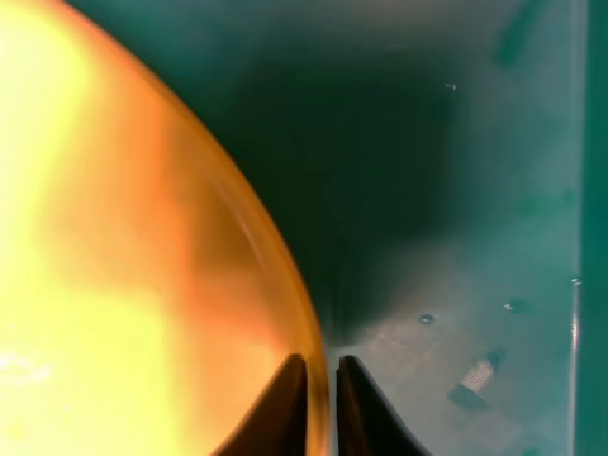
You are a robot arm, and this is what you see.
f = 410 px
The depth of the spot at [582, 95] is 79 mm.
The z-distance from the camera to the spot at [281, 27] is 81 mm.
Relative to the camera, the spot at [590, 57] sits at a depth of 76 mm.
